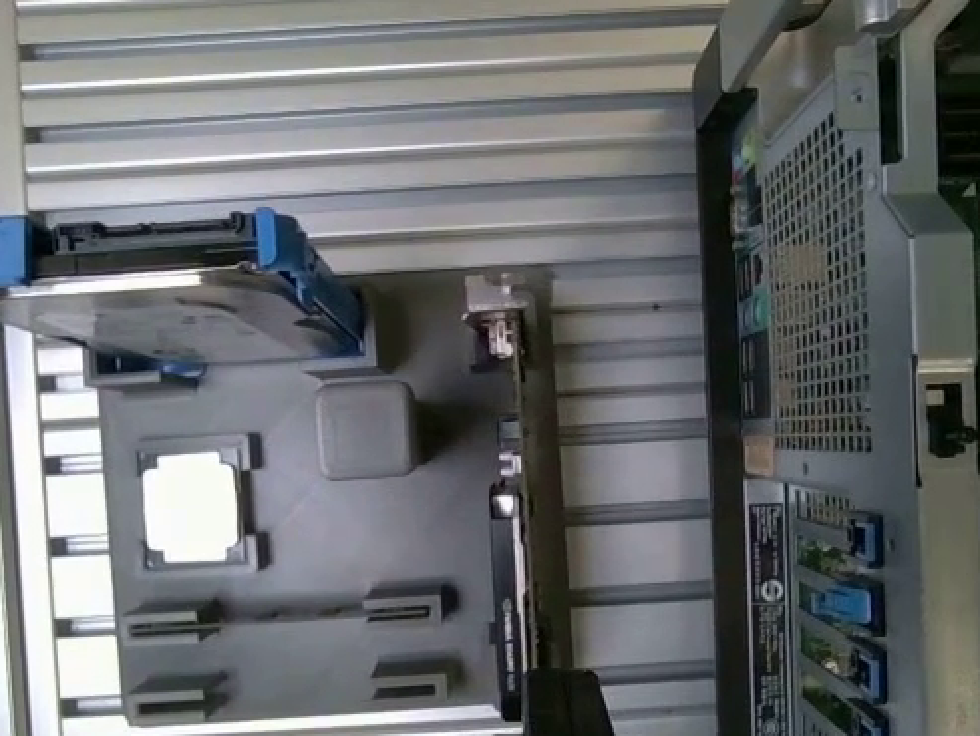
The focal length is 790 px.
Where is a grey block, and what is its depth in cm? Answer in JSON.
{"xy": [366, 416], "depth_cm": 23.4}
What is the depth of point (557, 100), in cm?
37.7
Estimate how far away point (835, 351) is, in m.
0.257
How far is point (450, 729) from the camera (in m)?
0.383
